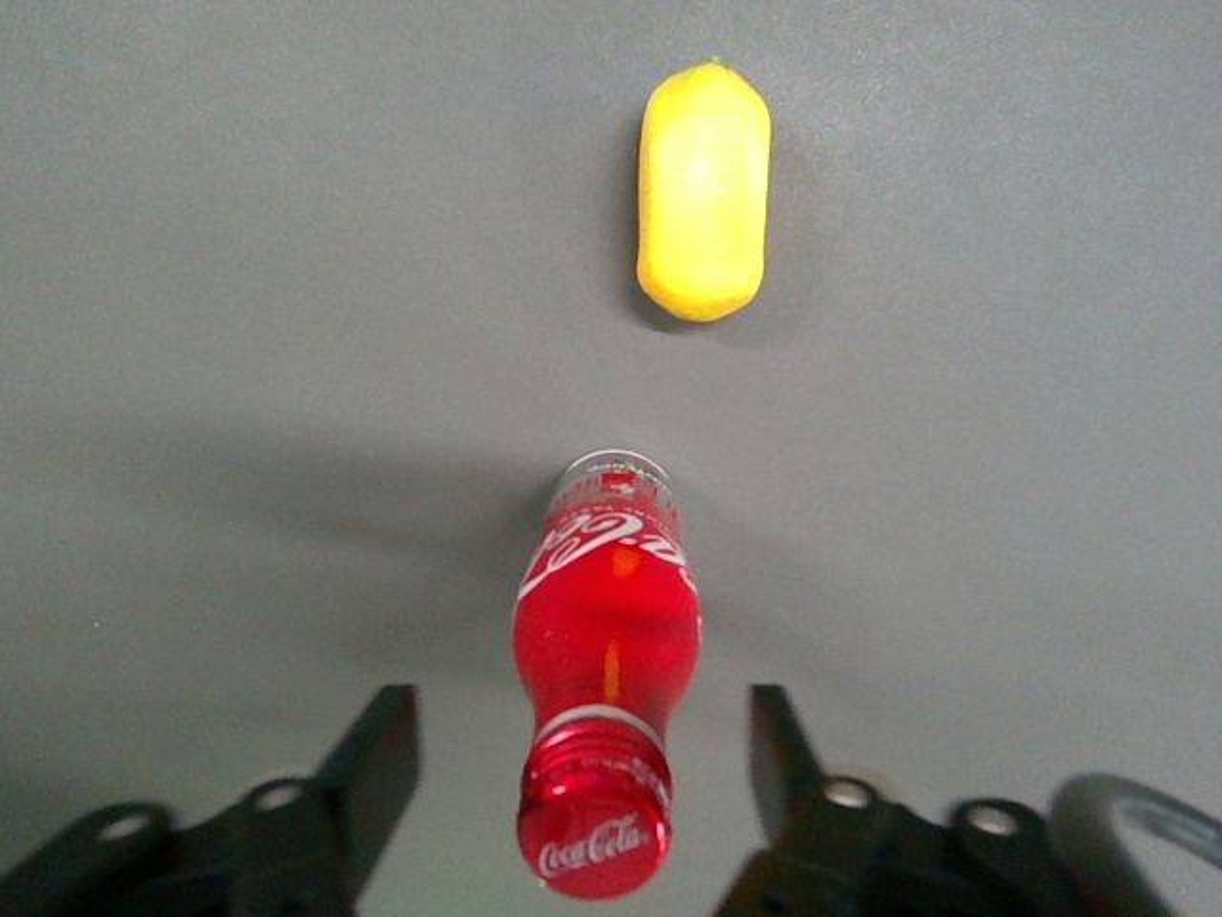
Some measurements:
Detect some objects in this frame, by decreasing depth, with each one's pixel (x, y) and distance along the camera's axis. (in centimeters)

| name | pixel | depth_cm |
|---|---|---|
| yellow plastic fruit | [705, 130] | 22.9 |
| red Coca-Cola bottle | [608, 619] | 17.2 |

